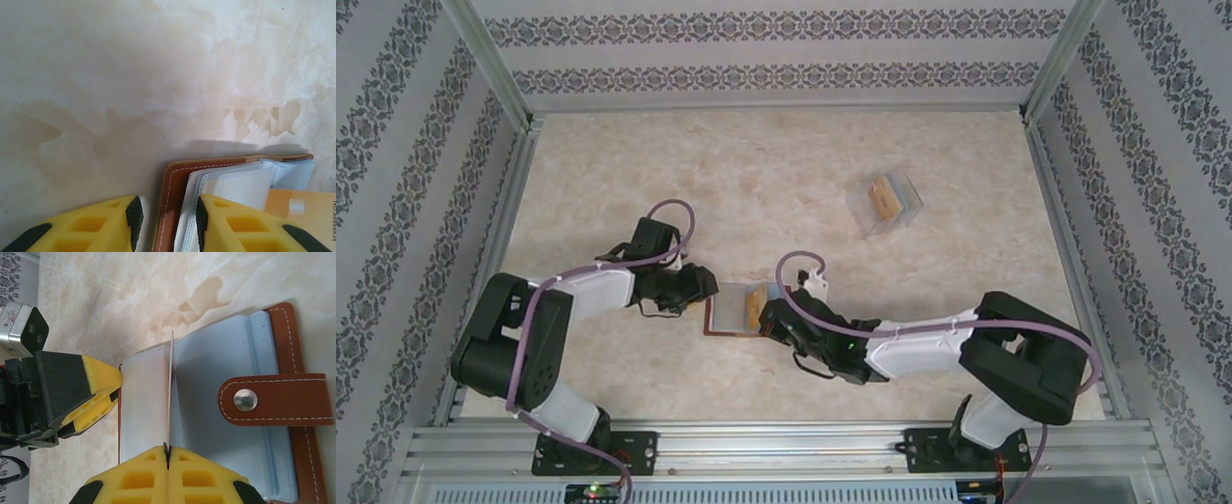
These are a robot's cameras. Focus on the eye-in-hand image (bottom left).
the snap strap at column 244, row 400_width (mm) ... 22
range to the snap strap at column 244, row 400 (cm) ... 9.5
